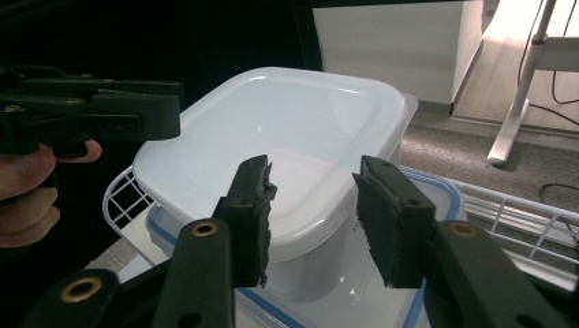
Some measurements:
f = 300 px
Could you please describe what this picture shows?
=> A gripper's dark jaws are open in front of a white-lidded plastic container resting on another container with a blue-edged lid, with white wire racking around them and a hand holding a dark tool at the left.
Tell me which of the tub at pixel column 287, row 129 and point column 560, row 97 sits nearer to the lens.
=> Between the tub at pixel column 287, row 129 and point column 560, row 97, the one that comes first in depth is the tub at pixel column 287, row 129.
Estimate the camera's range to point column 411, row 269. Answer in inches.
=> As far as I can tell, point column 411, row 269 is 3 in from the camera.
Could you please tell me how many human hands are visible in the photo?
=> One hand.
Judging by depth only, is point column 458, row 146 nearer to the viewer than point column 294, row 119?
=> No.
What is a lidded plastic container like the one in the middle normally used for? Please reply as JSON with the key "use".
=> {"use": "storing food or other small items"}
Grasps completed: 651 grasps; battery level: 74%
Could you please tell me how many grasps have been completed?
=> So far, 651 grasps have been completed.
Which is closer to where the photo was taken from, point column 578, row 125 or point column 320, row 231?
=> Of point column 578, row 125 and point column 320, row 231, the lower depth value goes to point column 320, row 231.
